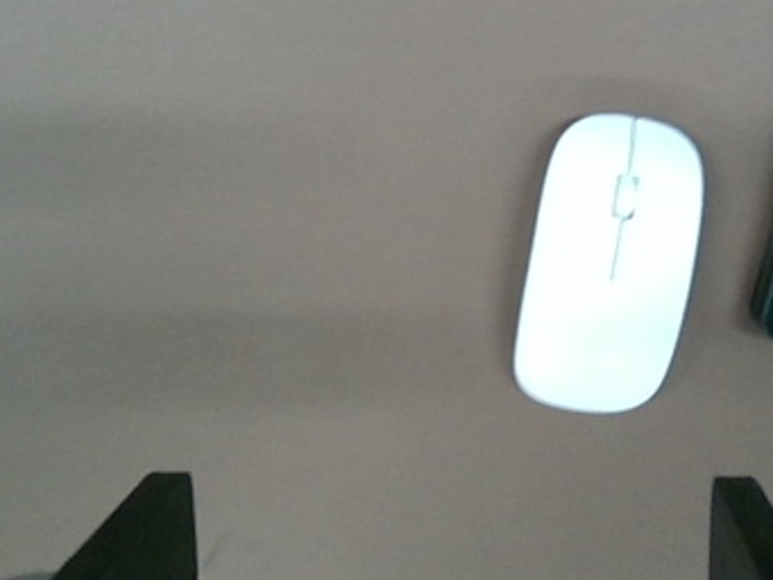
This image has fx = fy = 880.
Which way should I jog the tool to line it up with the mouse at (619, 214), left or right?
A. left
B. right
B

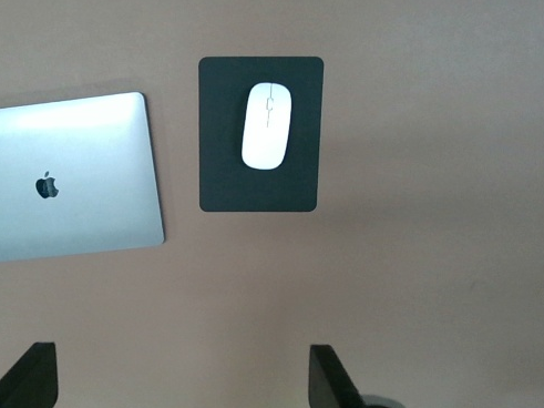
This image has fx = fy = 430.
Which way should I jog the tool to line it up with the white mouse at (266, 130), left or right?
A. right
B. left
A

